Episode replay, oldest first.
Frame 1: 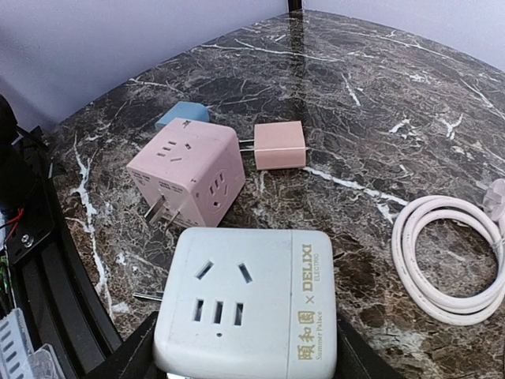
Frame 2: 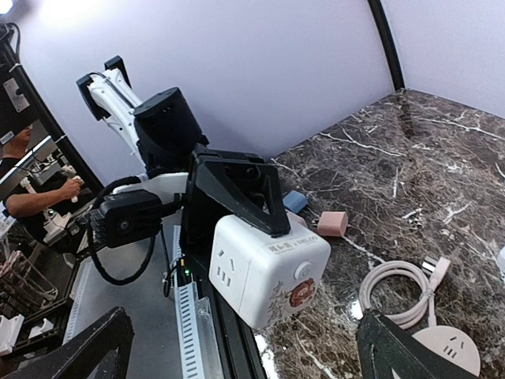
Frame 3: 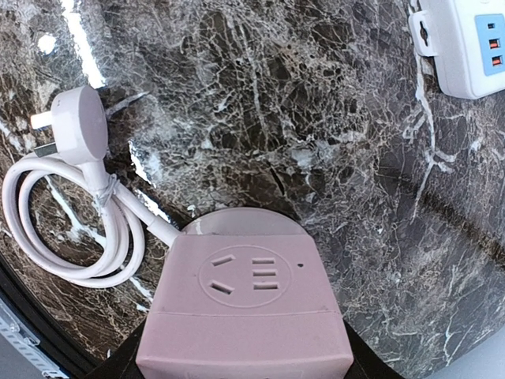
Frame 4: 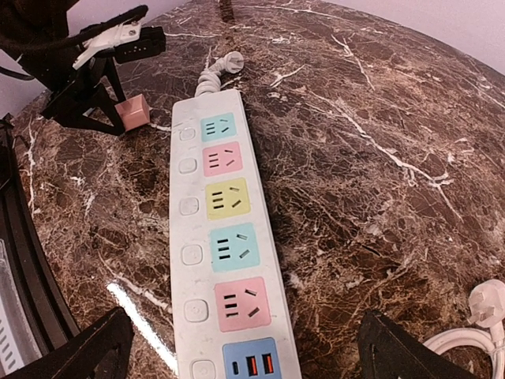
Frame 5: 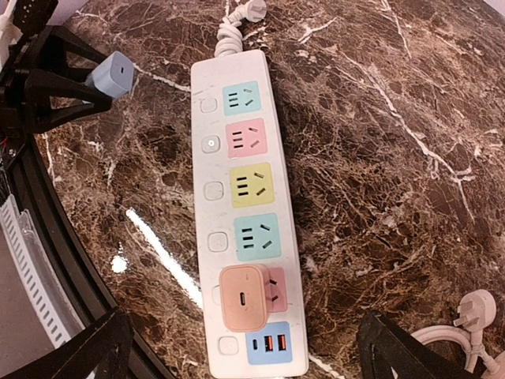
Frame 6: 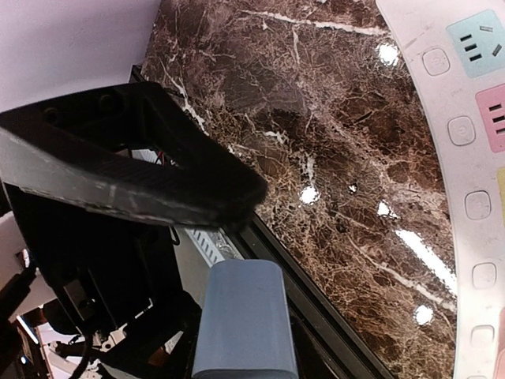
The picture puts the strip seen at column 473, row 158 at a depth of 0.109 m.
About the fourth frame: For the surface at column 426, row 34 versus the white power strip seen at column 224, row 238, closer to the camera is the white power strip seen at column 224, row 238.
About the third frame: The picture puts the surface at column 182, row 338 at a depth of 0.063 m.
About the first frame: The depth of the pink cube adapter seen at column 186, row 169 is 0.163 m.
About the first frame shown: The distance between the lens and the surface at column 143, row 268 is 0.188 m.
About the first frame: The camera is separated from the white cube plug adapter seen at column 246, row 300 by 0.080 m.
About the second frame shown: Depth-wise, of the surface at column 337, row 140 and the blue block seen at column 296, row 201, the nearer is the blue block seen at column 296, row 201.
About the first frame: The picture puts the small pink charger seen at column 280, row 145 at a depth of 0.215 m.
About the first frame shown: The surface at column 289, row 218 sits 0.200 m from the camera.
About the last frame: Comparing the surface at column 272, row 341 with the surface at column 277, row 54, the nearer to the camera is the surface at column 272, row 341.
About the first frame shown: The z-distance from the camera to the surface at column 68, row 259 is 0.201 m.
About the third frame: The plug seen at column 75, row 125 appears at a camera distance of 0.095 m.
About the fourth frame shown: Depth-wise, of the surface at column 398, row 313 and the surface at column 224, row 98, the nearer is the surface at column 398, row 313.
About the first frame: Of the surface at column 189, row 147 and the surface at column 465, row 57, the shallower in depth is the surface at column 189, row 147.
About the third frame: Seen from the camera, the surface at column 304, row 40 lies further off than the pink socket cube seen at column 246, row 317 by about 0.049 m.
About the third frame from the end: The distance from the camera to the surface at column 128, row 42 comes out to 0.219 m.
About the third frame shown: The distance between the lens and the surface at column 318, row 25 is 0.116 m.
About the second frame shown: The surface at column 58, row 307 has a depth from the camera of 0.600 m.
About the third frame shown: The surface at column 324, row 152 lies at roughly 0.143 m from the camera.
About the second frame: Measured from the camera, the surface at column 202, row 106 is 0.694 m away.
